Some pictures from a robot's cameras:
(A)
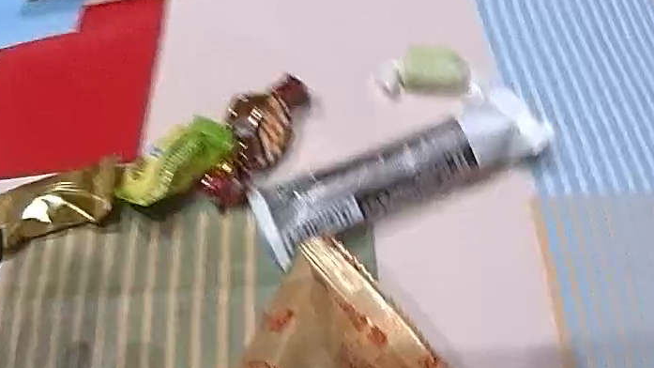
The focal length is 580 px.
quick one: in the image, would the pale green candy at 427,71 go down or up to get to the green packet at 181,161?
down
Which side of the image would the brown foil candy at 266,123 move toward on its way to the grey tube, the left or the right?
right
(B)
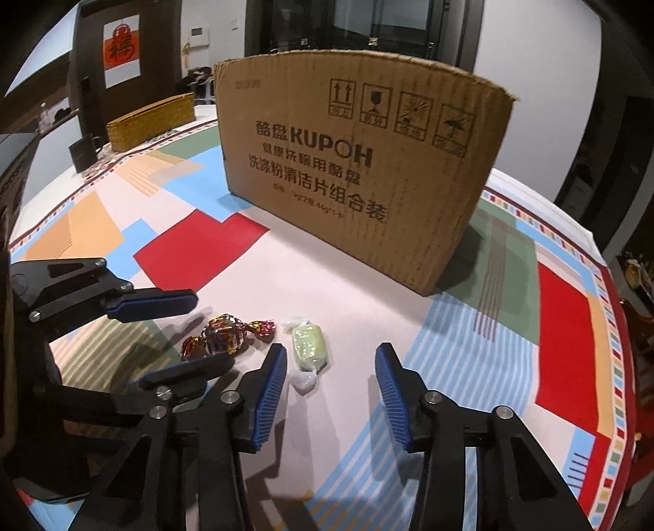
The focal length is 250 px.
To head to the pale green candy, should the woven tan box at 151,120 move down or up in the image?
down
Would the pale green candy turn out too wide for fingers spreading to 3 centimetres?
no
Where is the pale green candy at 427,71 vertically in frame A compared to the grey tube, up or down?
up
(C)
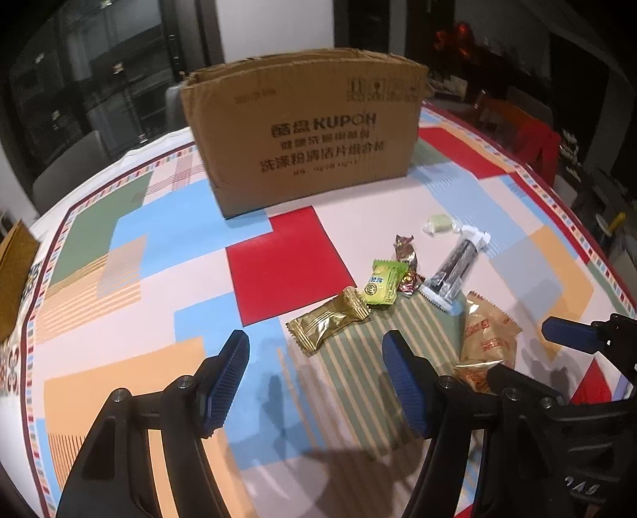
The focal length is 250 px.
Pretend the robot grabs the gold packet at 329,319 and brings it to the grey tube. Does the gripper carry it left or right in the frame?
right
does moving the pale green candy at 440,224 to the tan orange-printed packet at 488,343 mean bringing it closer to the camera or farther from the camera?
closer
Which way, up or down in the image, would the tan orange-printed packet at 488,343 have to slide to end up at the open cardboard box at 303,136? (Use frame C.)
up
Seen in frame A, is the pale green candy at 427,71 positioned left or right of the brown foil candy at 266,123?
right
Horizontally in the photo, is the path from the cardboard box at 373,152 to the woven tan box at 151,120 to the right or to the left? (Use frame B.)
left
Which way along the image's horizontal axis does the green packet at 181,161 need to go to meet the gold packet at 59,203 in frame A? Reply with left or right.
left
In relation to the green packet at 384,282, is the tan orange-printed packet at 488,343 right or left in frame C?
right
